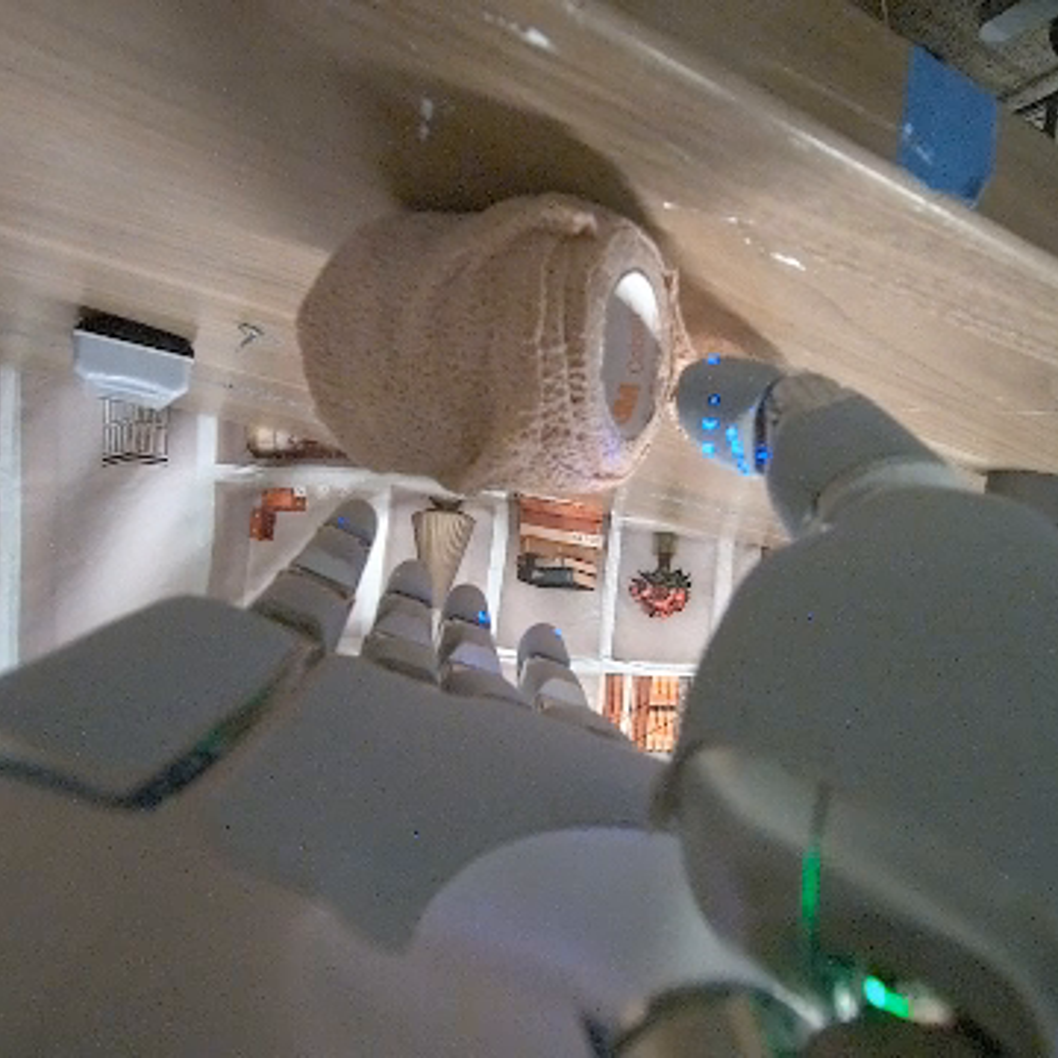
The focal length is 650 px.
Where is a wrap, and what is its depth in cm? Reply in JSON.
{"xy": [477, 336], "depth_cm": 12.8}
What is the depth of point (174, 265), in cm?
24.4
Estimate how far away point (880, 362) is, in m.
0.20
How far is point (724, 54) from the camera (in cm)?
10.5
